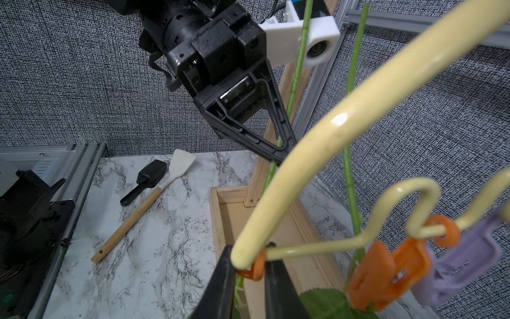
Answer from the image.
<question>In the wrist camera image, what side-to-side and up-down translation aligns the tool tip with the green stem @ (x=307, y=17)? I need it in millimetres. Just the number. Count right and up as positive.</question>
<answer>46, 116</answer>
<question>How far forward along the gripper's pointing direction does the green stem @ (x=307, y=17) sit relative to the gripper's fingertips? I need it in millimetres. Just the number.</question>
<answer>114</answer>
